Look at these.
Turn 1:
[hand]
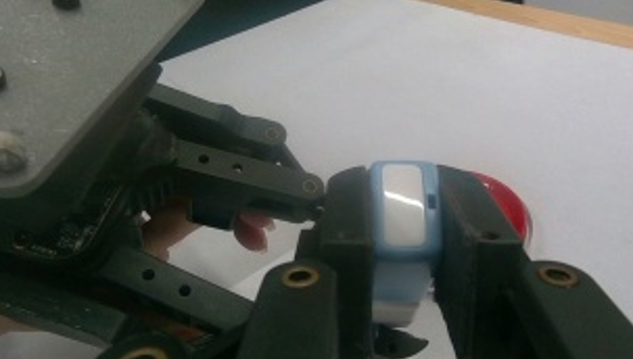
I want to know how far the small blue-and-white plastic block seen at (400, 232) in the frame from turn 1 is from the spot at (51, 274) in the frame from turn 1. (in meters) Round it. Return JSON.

{"value_m": 0.08}

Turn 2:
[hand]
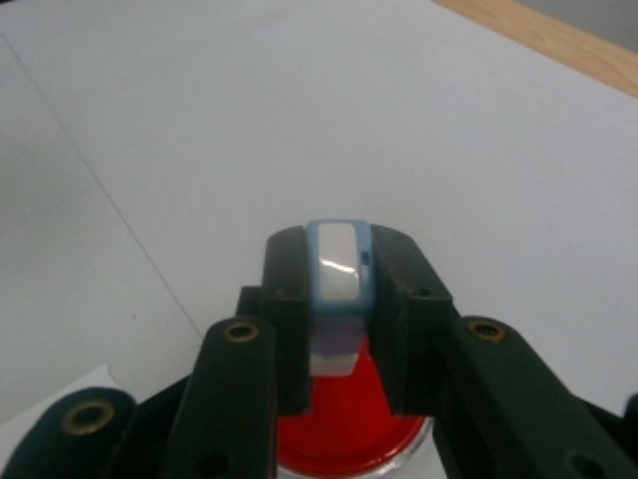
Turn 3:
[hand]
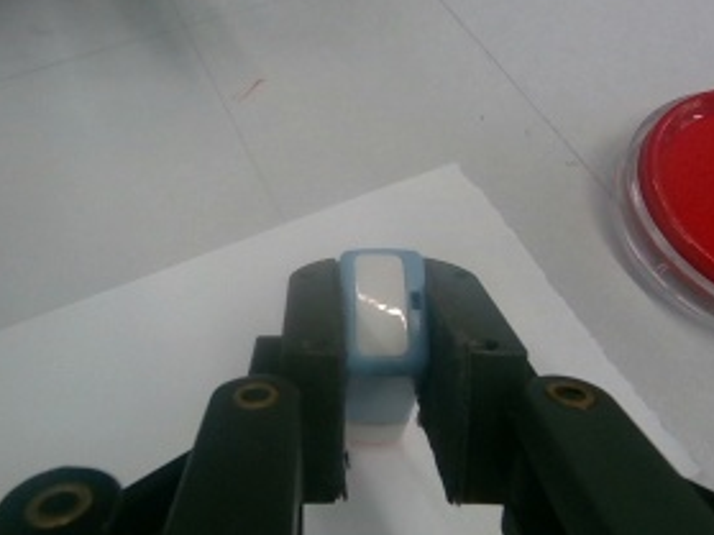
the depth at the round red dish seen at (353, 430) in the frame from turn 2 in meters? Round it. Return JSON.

{"value_m": 0.14}

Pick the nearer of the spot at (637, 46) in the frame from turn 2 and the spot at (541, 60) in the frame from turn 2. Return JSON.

{"value": "spot at (541, 60) in the frame from turn 2"}

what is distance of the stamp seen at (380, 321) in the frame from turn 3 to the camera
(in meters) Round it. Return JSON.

{"value_m": 0.09}

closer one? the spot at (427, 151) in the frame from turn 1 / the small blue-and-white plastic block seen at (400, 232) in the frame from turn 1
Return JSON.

{"value": "small blue-and-white plastic block seen at (400, 232) in the frame from turn 1"}

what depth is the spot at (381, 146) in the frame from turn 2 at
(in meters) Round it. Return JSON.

{"value_m": 0.25}

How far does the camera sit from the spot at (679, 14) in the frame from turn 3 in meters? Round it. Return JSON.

{"value_m": 0.21}

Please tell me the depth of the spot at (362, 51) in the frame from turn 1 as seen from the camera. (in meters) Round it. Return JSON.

{"value_m": 0.45}

